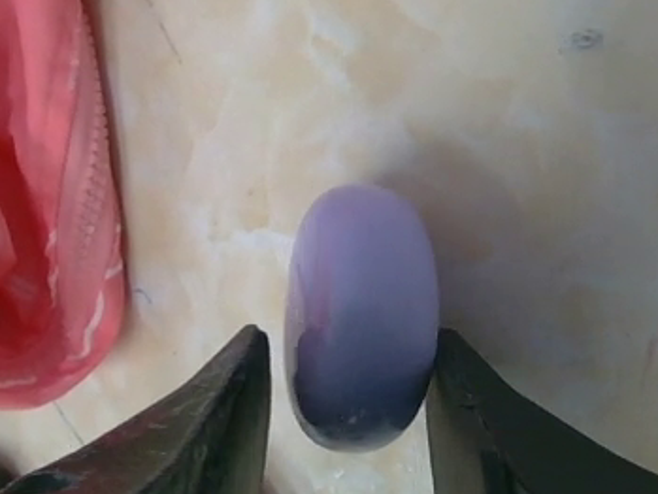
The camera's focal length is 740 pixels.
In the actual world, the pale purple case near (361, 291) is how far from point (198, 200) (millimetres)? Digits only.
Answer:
78
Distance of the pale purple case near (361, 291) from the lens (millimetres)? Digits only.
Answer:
127
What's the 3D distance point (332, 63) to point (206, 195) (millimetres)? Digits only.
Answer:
52
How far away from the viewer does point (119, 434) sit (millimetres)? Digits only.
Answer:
94
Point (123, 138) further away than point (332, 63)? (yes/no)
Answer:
Yes.
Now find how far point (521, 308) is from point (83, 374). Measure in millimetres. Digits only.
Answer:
125
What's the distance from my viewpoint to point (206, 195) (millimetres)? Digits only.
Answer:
190
